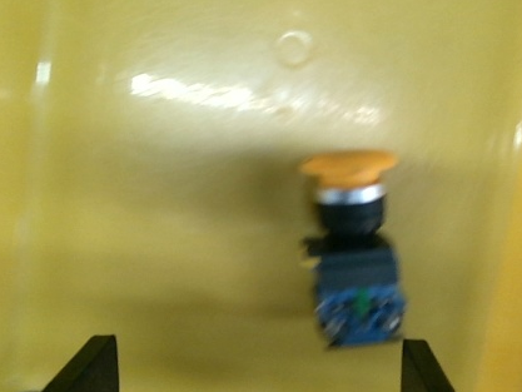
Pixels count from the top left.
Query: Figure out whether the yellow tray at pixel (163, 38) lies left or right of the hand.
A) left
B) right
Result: A)
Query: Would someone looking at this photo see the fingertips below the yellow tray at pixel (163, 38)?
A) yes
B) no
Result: A)
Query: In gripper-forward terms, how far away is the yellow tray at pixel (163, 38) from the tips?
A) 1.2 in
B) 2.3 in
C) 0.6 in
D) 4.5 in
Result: B)
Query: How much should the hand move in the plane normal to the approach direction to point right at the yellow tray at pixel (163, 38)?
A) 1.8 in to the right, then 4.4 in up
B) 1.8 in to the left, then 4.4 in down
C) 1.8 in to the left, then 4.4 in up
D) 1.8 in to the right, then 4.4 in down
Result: C)
